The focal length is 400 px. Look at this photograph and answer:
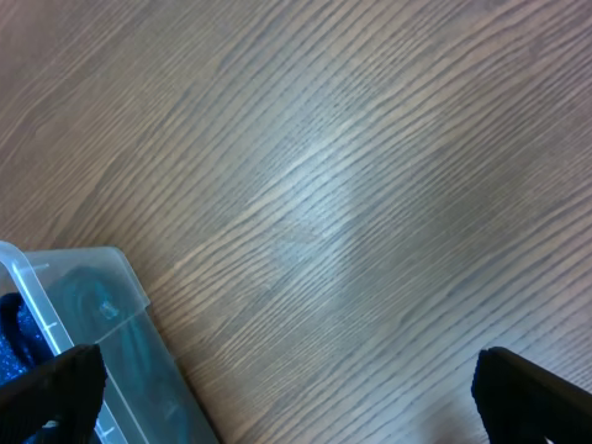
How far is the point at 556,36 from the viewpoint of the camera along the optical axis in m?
0.315

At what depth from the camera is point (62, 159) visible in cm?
40.5

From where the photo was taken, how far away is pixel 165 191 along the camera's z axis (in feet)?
1.270

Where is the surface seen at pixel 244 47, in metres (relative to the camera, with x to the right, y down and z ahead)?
(-0.047, -0.159, 0.361)

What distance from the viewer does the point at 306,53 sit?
352mm

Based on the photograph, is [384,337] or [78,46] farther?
[78,46]

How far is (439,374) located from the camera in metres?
0.354

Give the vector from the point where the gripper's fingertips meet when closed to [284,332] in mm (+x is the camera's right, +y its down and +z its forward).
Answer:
(-9, 69, 282)

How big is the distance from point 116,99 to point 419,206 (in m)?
0.306

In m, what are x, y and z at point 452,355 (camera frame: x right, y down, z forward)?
(0.136, 0.117, 0.350)

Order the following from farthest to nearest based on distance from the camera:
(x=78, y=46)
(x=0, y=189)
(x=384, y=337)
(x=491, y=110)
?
(x=0, y=189) → (x=78, y=46) → (x=384, y=337) → (x=491, y=110)

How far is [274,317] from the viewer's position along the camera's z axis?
37.7cm

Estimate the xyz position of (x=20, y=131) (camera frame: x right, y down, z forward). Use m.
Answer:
(-0.290, -0.095, 0.412)

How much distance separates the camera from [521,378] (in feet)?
0.256

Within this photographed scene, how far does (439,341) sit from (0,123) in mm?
490

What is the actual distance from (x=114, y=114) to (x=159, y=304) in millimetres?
194

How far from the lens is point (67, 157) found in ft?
1.325

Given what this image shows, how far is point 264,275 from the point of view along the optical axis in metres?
0.376

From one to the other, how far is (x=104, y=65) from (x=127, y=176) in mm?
111

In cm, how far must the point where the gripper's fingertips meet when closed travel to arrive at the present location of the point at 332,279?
27.2

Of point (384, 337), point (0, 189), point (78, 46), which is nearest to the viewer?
point (384, 337)

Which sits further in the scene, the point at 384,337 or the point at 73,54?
the point at 73,54

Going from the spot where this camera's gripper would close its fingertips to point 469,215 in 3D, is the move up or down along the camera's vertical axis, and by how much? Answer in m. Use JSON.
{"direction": "up", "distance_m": 0.040}

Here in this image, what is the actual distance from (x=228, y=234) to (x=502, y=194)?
0.792 ft

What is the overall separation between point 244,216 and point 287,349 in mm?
132

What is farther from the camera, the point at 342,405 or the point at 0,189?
the point at 0,189

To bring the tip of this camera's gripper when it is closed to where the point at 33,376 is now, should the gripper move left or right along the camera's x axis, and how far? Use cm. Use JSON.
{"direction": "left", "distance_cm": 4.6}
